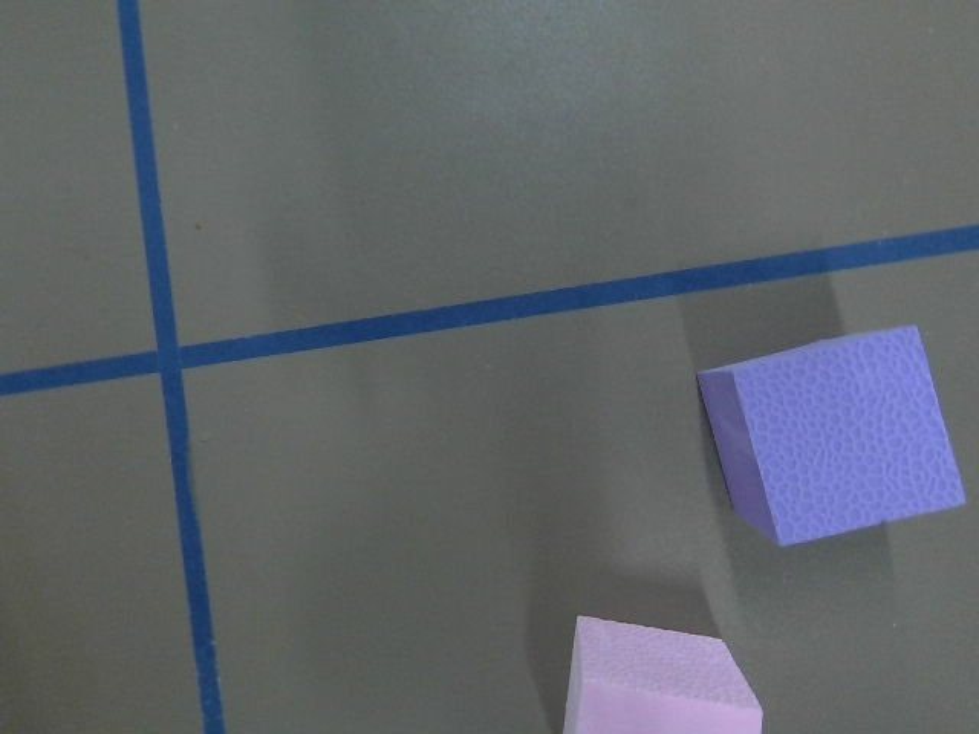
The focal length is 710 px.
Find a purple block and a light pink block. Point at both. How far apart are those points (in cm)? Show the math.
Purple block: at (834, 435), depth ≈ 22.9 cm
Light pink block: at (657, 681), depth ≈ 24.2 cm
Difference in the image plane ≈ 10.2 cm
Depth difference = 24.2 - 22.9 = 1.3 cm
Distance = √(difference in the image plane² + depth difference²) = √(10.2² + 1.3²) = 10.3 cm
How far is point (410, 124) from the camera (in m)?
0.30
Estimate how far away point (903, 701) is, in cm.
28.5
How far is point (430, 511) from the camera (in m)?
0.30
